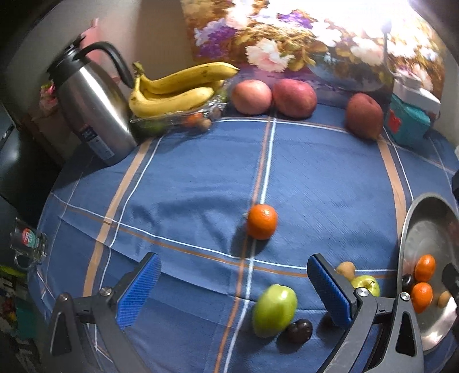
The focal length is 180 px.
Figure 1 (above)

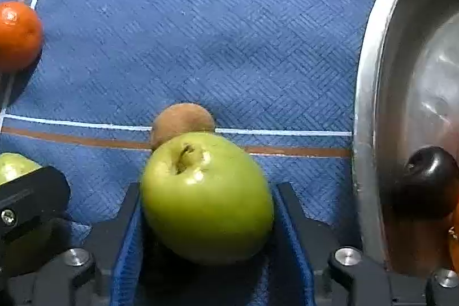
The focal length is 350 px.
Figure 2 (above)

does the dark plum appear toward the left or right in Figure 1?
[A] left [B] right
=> B
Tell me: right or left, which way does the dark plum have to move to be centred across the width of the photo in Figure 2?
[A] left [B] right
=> A
